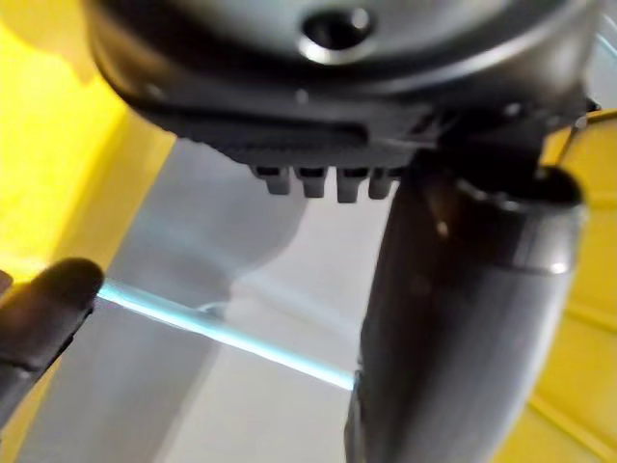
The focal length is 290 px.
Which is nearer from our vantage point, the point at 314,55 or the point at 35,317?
the point at 314,55

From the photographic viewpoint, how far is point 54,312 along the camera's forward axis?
8.2cm

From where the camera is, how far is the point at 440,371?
0.055 metres

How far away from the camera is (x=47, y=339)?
0.079m

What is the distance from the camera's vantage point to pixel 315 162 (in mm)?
73

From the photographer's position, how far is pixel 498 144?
5.1 centimetres

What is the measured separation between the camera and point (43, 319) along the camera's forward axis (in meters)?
0.079

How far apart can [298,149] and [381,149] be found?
17mm

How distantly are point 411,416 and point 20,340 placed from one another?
9.9 cm

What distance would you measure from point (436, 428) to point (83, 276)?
107 millimetres

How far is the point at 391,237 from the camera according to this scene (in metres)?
0.062

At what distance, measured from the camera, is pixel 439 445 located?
60mm

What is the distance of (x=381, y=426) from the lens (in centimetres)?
6.7

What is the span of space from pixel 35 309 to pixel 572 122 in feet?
0.431

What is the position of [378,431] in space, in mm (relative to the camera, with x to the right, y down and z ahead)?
(13, 44, 68)

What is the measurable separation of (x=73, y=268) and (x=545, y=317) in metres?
0.124

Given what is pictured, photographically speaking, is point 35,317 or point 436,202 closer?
point 436,202

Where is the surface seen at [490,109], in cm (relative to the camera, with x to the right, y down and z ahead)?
(2.8, -2.3, 4.8)

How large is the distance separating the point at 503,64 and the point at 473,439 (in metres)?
0.068

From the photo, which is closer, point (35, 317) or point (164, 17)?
point (164, 17)

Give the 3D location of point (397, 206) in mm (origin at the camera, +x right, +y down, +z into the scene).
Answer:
(16, -8, 61)
